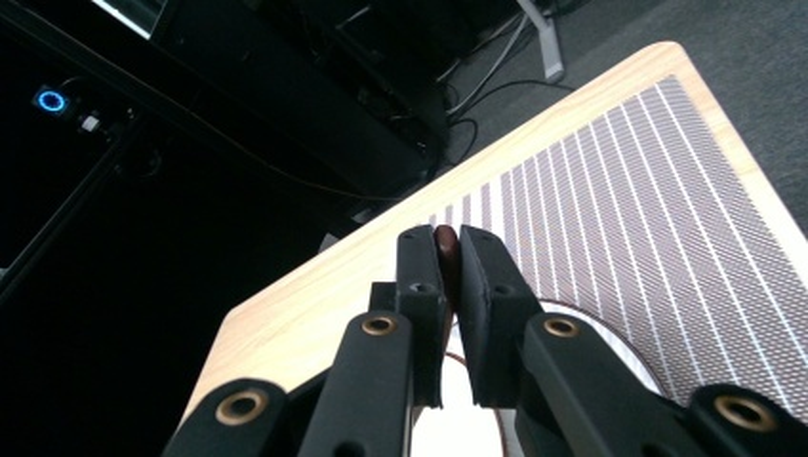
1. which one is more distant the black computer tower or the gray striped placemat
The black computer tower, it's more distant.
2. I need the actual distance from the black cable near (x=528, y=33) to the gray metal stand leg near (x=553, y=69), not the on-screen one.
I get 42.1 centimeters.
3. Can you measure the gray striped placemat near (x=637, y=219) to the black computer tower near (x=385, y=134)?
Around 142.3 centimeters, point to point.
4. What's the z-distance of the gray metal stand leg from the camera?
Maybe 149.1 centimeters.
